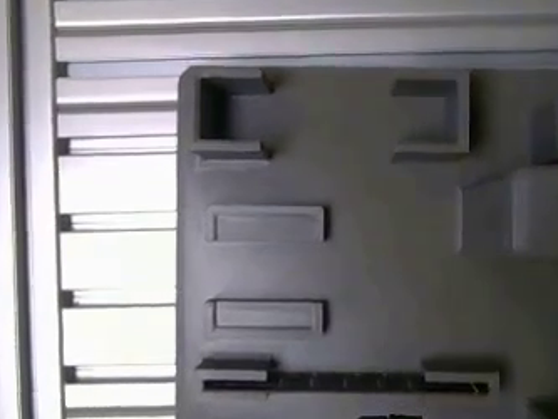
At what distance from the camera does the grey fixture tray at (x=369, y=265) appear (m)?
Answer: Approximately 0.329m
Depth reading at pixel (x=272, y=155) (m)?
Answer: Approximately 0.335m
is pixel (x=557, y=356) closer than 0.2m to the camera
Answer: No
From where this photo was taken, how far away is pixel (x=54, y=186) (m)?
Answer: Approximately 0.354m
